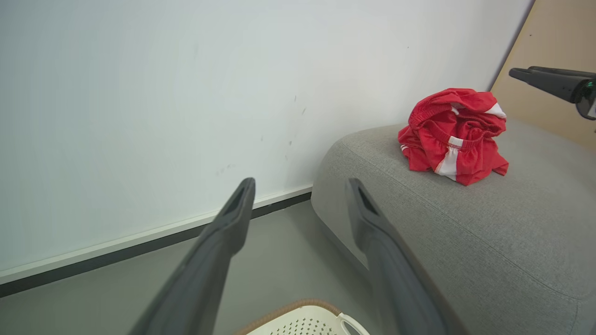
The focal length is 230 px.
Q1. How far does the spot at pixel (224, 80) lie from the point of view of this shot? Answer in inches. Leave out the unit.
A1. 17.9

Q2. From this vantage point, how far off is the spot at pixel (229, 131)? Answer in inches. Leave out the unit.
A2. 20.4

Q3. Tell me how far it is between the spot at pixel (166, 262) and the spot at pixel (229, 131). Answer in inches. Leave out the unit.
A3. 14.2

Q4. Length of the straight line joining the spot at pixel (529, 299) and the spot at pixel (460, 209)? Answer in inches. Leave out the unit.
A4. 5.9

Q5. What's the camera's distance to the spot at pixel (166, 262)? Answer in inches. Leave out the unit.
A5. 21.5

